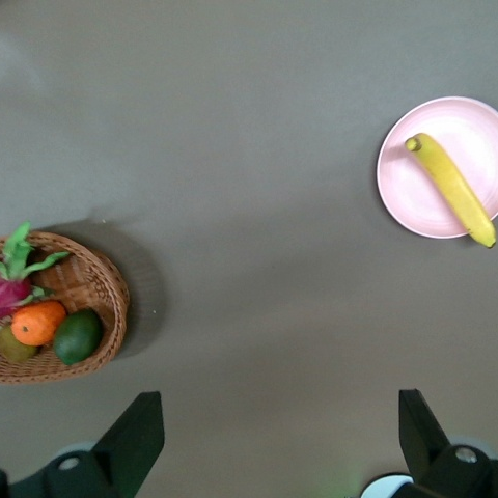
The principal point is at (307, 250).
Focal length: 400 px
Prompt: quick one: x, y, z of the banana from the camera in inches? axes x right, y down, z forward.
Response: (6.6, -4.7, 20.9)

